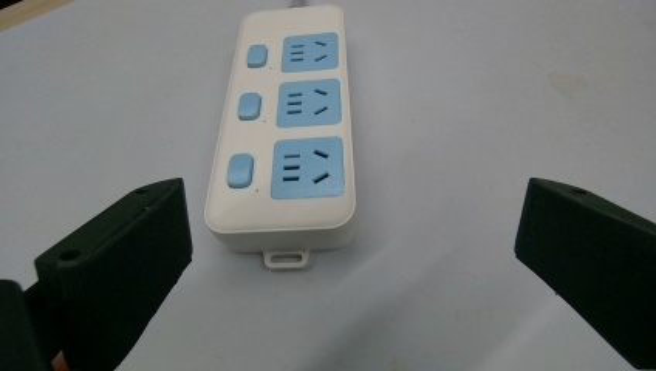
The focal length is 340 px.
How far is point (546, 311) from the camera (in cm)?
14.7
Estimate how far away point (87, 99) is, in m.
0.246
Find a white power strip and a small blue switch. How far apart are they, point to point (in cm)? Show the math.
White power strip: at (280, 194), depth ≈ 15.5 cm
Small blue switch: at (240, 166), depth ≈ 16.2 cm
Difference across the image ≈ 2.4 cm
Depth difference = 16.2 - 15.5 = 0.7 cm
Straight-line distance = √(difference across the image² + depth difference²) = √(2.4² + 0.7²) = 2.5 cm
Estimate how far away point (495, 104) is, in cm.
20.7
